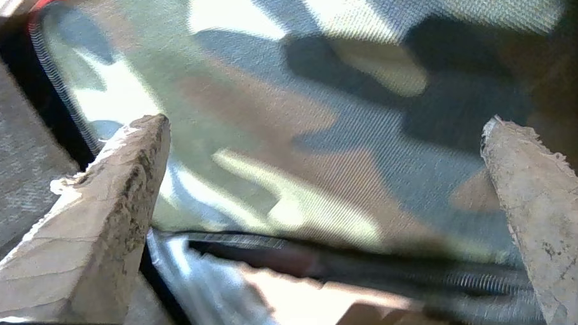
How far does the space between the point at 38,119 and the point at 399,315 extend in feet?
1.76

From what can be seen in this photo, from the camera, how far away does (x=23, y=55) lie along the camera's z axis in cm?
55.6

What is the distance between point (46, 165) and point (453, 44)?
556 mm

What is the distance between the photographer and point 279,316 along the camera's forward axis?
0.68 metres

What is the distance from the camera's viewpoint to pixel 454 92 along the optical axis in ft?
0.60

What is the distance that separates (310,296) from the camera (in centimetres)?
60.8

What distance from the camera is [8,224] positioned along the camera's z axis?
20.35 inches

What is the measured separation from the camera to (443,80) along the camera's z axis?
7.15 inches

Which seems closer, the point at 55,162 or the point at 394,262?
the point at 394,262

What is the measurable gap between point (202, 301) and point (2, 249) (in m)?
0.32

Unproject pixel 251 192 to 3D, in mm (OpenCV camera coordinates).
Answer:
(-24, 19, 264)

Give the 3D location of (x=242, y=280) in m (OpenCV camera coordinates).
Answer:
(-0.079, 0.199, 0.695)

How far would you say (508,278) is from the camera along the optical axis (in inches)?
7.78

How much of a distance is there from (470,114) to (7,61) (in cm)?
59.2

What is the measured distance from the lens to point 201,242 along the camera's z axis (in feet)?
1.04

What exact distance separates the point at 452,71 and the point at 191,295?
2.166ft

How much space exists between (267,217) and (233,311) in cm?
50.8

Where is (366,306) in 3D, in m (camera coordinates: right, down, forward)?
(0.101, 0.189, 0.537)

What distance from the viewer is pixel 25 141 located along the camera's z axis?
539 mm
